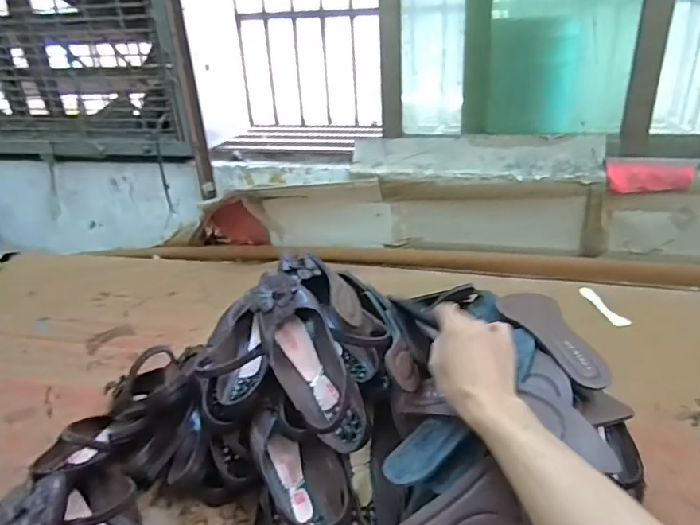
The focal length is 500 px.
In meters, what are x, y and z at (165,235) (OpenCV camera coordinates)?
(-0.556, -0.083, 1.555)

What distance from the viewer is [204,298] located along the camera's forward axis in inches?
54.72

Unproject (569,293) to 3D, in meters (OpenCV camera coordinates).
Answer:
(0.515, 0.073, 1.147)

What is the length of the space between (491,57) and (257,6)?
110.6 centimetres

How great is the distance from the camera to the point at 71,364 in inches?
42.72

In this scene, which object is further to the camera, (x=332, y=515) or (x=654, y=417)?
(x=654, y=417)

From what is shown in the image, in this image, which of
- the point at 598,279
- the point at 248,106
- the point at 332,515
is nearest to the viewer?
the point at 332,515

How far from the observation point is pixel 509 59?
3.808 ft

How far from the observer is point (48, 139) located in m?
1.518

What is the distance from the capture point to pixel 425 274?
51.04 inches

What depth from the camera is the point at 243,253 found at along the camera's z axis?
153.6 centimetres

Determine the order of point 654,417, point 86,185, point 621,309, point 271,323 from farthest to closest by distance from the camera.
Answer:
point 86,185, point 621,309, point 654,417, point 271,323

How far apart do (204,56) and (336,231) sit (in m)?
1.008

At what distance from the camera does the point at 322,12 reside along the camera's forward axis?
5.969 feet

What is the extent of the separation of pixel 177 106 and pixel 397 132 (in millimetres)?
583

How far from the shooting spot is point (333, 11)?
71.15 inches

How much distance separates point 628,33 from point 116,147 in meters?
1.365

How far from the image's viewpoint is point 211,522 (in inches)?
26.81

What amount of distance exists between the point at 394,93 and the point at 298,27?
835mm

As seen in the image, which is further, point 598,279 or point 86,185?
point 86,185

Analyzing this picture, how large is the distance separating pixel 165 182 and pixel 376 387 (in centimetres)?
103.9

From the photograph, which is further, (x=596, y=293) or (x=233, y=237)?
(x=233, y=237)

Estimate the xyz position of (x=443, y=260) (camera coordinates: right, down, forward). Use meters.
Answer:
(0.255, -0.006, 1.352)
